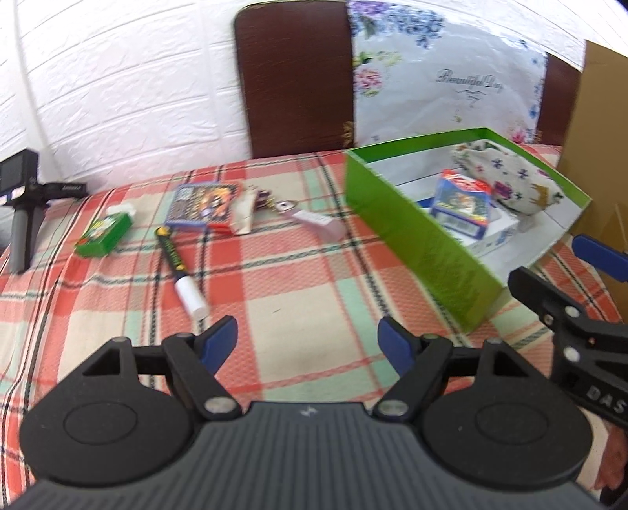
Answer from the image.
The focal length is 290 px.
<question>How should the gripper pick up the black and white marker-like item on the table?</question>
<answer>Grip it across its narrow width</answer>
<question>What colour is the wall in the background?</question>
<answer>White</answer>
<question>How far away from the viewer does the point at (409, 63) sit in meters?</question>
<answer>0.378 meters</answer>
<question>camera to the checked tablecloth near (298, 274) distance pls
(in meters)</question>
<answer>0.270 meters</answer>
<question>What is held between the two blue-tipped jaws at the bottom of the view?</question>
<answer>Nothing, they are open and empty</answer>
<question>What's the front-to-back distance from the point at (409, 480) to the green box near (412, 243), relative to the camera in meters?</question>
<answer>0.210 meters</answer>
